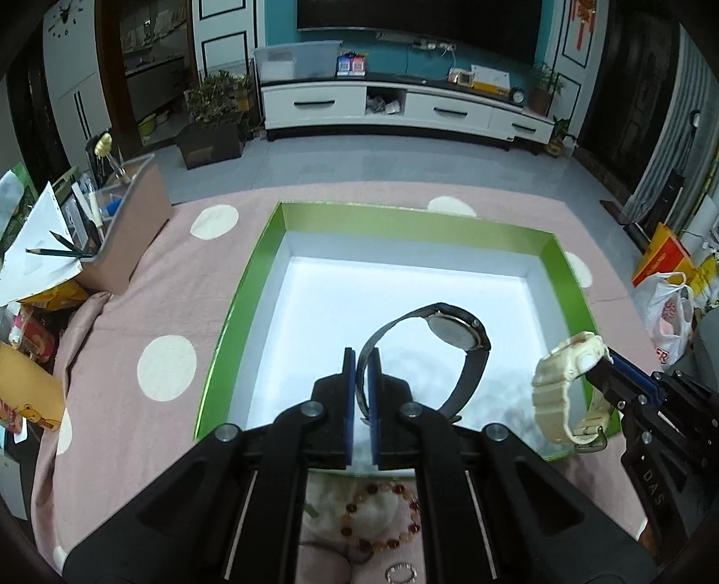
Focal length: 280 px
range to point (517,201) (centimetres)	38.8
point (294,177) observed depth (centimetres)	122.8
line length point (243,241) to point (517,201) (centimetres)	41.6
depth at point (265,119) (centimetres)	136.4
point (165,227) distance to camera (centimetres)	32.2
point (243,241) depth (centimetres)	30.6
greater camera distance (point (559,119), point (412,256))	point (559,119)
